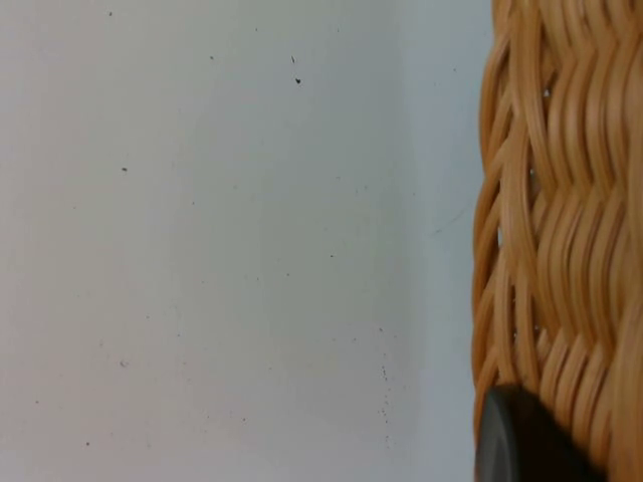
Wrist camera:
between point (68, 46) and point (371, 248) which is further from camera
point (371, 248)
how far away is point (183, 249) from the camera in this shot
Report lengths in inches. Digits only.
11.0
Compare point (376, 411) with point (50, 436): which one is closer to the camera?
point (50, 436)
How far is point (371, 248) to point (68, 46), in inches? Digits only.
6.7
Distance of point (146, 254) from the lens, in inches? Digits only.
10.7
